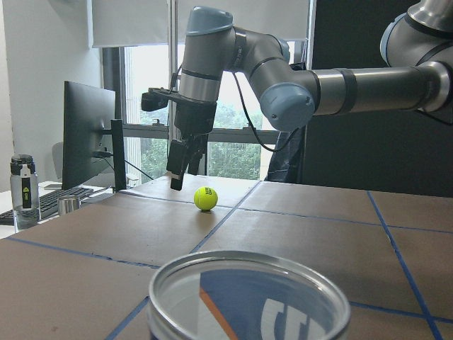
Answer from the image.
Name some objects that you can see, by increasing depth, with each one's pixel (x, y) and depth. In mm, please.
yellow tennis ball: [205, 197], 896 mm
clear water bottle: [24, 187], 918 mm
silver metal cup: [66, 204], 927 mm
black computer monitor: [93, 138], 1138 mm
black keyboard: [48, 202], 1205 mm

